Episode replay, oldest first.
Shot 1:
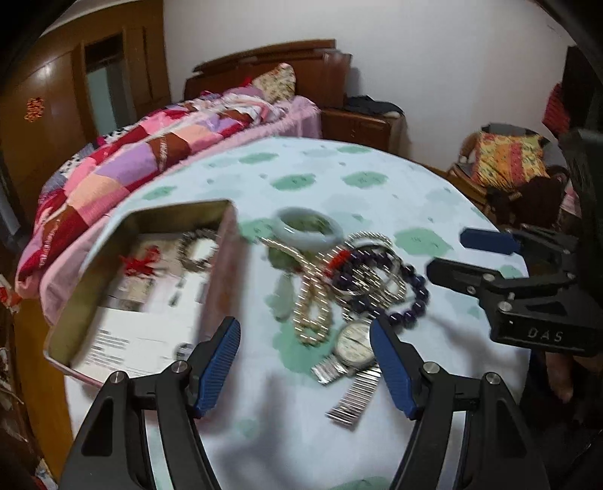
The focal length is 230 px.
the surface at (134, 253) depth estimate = 228 mm.
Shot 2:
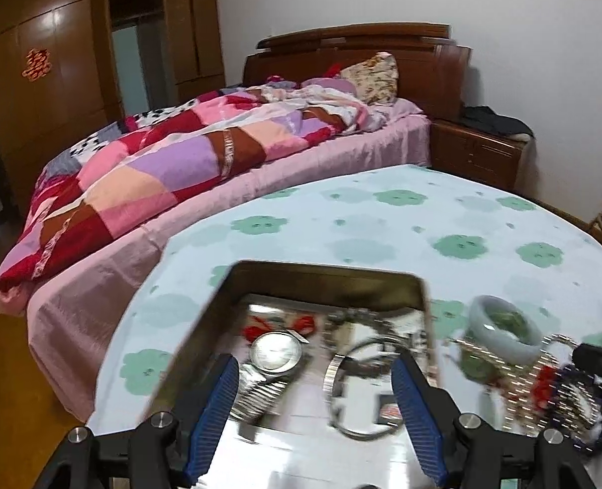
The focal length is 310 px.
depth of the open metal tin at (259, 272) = 245 mm.
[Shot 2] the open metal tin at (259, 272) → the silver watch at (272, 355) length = 72 mm.
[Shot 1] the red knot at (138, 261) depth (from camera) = 211 mm.
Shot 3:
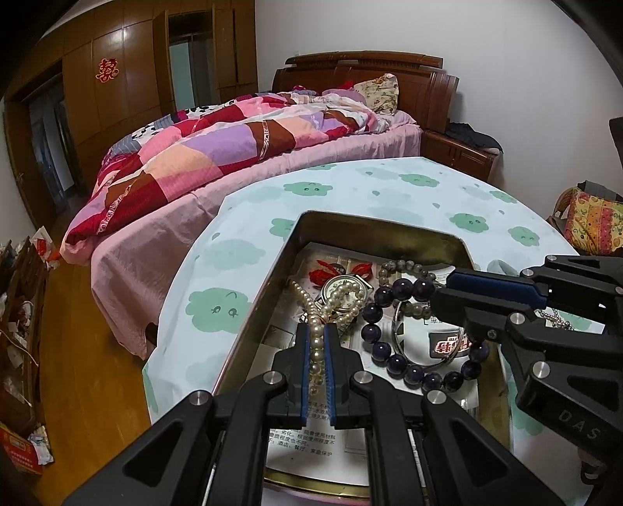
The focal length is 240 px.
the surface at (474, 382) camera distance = 121 mm.
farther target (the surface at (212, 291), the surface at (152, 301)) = The surface at (152, 301).
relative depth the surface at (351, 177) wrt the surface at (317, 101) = -944 mm.
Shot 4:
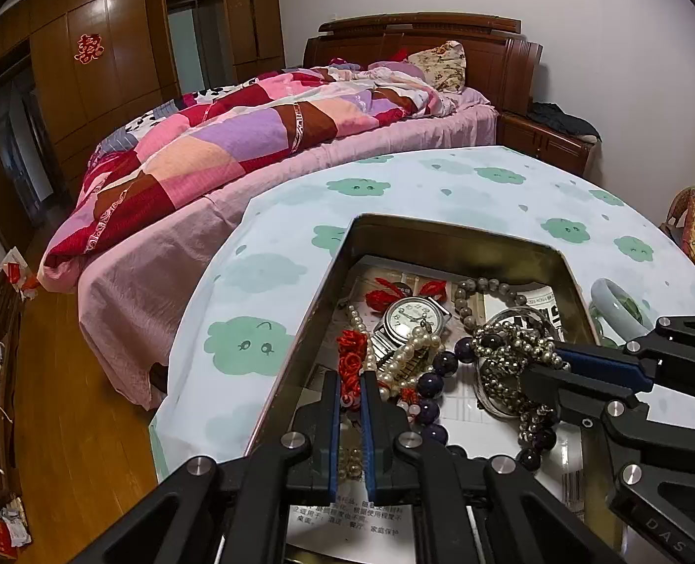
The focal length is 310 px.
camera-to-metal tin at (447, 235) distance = 196 mm.
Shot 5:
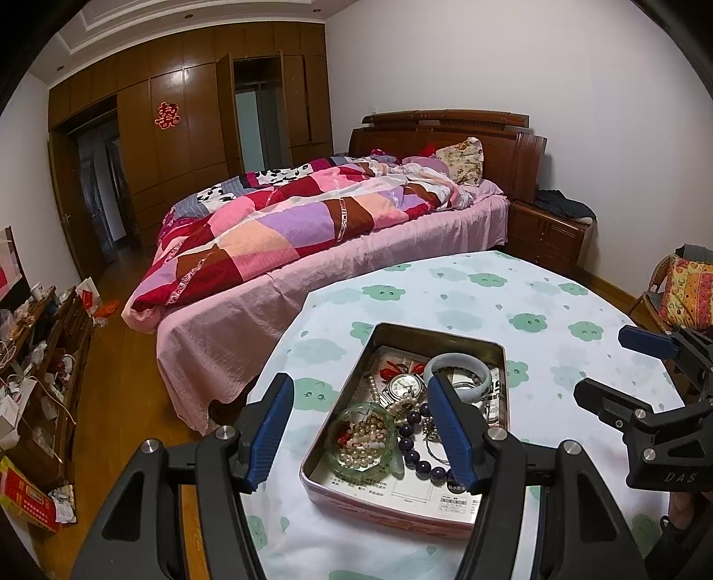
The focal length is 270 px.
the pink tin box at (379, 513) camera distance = 147 mm.
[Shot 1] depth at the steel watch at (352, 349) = 148 mm.
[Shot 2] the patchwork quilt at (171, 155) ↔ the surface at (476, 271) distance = 841 mm.
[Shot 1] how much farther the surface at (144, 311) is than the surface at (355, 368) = 30 mm.
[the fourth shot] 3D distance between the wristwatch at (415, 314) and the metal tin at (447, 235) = 61 mm.
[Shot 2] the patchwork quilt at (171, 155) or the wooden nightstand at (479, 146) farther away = The wooden nightstand.
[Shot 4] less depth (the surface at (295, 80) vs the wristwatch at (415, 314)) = The wristwatch at (415, 314).
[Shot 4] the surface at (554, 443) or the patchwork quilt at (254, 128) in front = The surface at (554, 443).
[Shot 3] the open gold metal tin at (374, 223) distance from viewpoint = 201 mm.
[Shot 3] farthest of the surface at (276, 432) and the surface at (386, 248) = The surface at (386, 248).
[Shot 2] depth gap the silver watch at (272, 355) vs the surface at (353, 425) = 37 mm.
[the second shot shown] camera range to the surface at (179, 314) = 249 mm.
